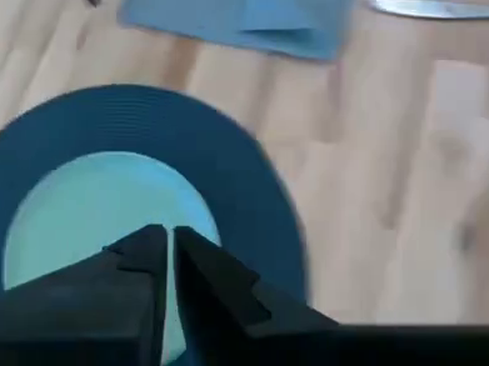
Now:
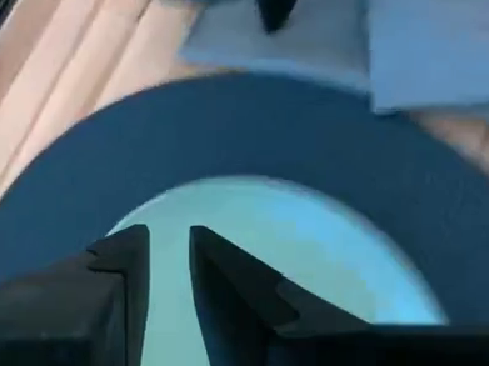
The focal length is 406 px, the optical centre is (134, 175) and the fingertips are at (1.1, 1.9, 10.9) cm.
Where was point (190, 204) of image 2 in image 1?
[82, 171]
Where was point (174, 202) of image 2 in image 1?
[72, 171]
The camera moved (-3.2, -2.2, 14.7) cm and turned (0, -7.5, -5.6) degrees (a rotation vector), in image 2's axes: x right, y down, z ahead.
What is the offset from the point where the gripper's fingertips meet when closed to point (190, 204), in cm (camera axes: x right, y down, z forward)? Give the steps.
Same point in image 1: (82, 171)
Lens distortion: small
Without the rotation = (82, 171) rotated by (0, 7.5, 5.6) degrees = (136, 169)
Disparity in x = 136 - 190 = -54 px
Pixels from centre = 136 - 134 = 2 px
Depth = (focal length * move right - pixels from centre * move ahead) / disparity = (406 * (-3.2) - 2 * 14.7) / (-54) = (-1299.2 - 29.4) / (-54) = -1328.6 / (-54) = 24.6 cm
Right of the camera = (x - centre x) * depth / focal length = (190 - 134) * 24.6 / 406 = 3.4 cm
Down from the camera = (y - centre y) * depth / focal length = (204 - 175) * 24.6 / 406 = 1.8 cm
Offset = (right, down, depth) - fingertips = (3.4, 1.8, 24.6) - (1.1, 1.9, 10.9) = (2.3, -0.1, 13.7) cm
Between the fingers? no
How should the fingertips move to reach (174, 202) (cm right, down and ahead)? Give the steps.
Same point in image 1: (72, 171)
Lens distortion: small
Without the rotation = (72, 171) rotated by (0, 7.5, 5.6) degrees = (126, 168)
Disparity in x = 126 - 174 = -48 px
Pixels from centre = 126 - 134 = -8 px
Depth = (focal length * move right - pixels from centre * move ahead) / disparity = (406 * (-3.2) - (-8) * 14.7) / (-48) = (-1299.2 - (-117.6)) / (-48) = -1181.6 / (-48) = 24.6 cm
Right of the camera = (x - centre x) * depth / focal length = (174 - 134) * 24.6 / 406 = 2.4 cm
Down from the camera = (y - centre y) * depth / focal length = (202 - 175) * 24.6 / 406 = 1.6 cm
Offset = (right, down, depth) - fingertips = (2.4, 1.6, 24.6) - (1.1, 1.9, 10.9) = (1.3, -0.3, 13.7) cm
Between the fingers? no
